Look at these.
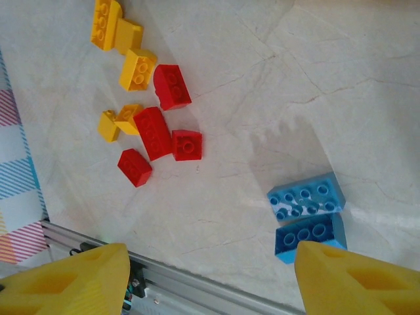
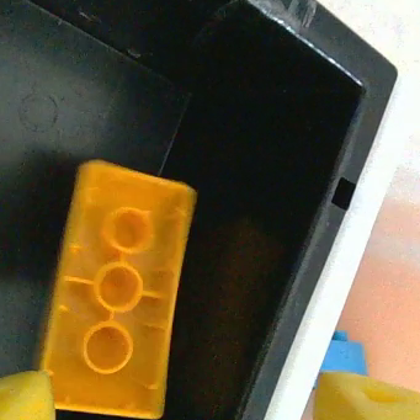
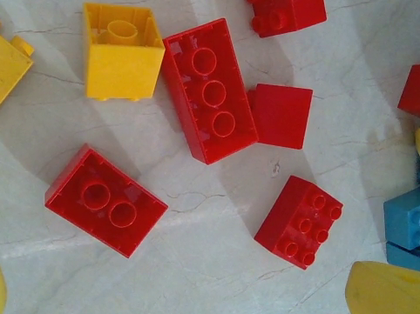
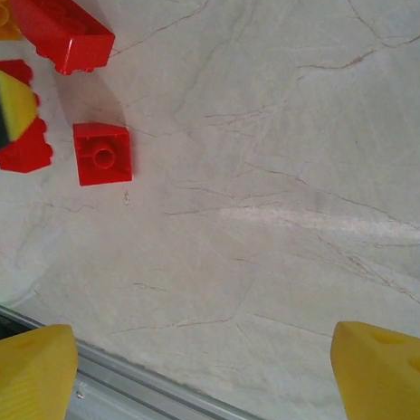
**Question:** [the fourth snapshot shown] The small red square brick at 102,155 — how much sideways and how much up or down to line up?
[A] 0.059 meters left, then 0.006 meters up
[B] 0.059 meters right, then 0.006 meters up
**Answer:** [A]

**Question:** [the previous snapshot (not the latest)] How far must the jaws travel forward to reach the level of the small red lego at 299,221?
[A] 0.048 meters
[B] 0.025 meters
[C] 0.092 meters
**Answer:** [C]

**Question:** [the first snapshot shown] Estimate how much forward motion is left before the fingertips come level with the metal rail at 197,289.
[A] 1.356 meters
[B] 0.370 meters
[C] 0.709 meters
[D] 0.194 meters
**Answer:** [D]

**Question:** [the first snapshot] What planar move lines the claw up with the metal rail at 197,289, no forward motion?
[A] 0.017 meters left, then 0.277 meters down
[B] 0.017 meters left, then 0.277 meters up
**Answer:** [A]

